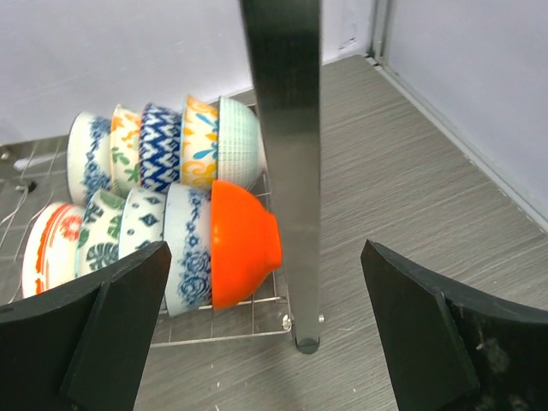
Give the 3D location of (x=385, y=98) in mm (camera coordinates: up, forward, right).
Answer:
(168, 507, 176)

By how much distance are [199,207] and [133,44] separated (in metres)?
0.35

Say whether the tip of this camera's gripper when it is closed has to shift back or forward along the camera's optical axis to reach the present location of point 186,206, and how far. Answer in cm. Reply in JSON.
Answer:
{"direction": "forward", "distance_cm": 10.9}

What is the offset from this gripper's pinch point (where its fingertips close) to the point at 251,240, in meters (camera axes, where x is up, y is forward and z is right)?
(-0.006, 0.116, -0.012)

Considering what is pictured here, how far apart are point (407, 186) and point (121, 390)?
386 millimetres

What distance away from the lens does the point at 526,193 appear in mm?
431

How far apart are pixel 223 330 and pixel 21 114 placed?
44.3cm

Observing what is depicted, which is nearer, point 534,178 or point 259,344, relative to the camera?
point 259,344

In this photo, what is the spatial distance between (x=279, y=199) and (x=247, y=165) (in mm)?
201

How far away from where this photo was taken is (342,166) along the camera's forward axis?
443mm

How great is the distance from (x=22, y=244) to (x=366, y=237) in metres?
0.44

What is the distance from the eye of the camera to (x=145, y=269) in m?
0.12

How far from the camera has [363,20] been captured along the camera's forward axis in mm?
574

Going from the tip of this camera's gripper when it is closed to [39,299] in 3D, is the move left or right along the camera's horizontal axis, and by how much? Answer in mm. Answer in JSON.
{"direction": "left", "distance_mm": 56}

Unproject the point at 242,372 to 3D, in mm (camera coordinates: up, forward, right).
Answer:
(-154, 316, -25)

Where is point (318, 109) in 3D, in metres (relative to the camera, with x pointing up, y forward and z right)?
(0.030, 0.099, 0.014)

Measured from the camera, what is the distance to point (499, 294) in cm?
32.5

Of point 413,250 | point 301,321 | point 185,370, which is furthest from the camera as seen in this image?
point 413,250

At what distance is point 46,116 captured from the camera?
50.7 centimetres

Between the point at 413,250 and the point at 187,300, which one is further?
the point at 413,250

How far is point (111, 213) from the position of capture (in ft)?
0.88

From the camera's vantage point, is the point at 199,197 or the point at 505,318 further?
the point at 199,197

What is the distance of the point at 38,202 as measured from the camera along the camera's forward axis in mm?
483

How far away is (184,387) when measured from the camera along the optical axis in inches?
12.43

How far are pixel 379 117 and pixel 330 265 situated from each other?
247 millimetres

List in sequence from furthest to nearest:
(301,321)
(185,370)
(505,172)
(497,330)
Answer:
(505,172) → (185,370) → (301,321) → (497,330)

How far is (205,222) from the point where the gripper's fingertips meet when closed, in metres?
0.12
